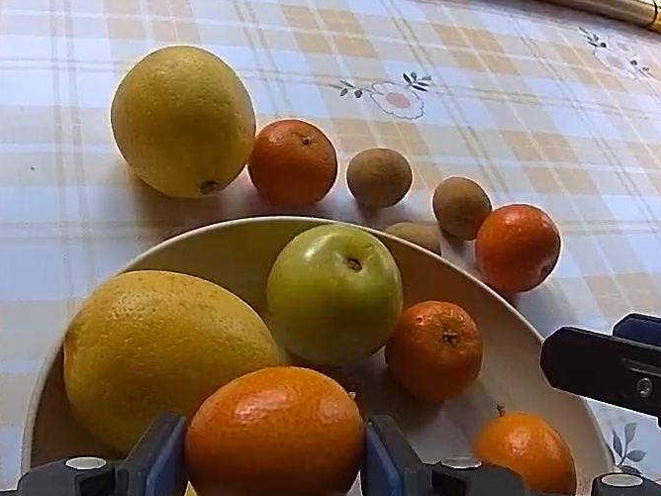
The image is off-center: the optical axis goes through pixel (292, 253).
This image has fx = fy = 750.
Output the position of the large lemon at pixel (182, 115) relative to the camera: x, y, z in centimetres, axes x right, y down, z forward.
(-3.3, -5.1, 26.6)
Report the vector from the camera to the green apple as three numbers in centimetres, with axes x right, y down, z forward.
(2.0, 1.2, 23.7)
